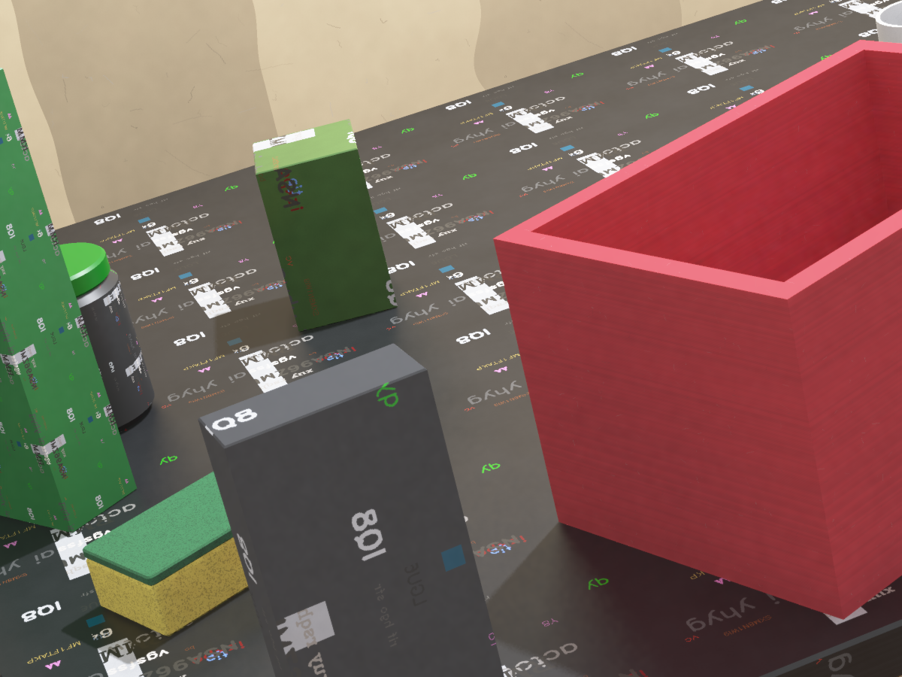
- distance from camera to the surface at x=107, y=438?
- 1.31 m
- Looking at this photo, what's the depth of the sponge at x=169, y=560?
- 1.16 m
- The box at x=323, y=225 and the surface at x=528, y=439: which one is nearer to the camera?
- The surface at x=528, y=439
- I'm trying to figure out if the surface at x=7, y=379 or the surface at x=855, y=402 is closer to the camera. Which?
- The surface at x=855, y=402
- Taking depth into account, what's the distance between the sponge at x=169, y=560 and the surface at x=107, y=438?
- 0.18 m
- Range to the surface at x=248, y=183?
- 1.84 m
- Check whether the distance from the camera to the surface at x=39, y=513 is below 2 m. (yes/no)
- Yes
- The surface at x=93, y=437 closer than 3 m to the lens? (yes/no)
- Yes
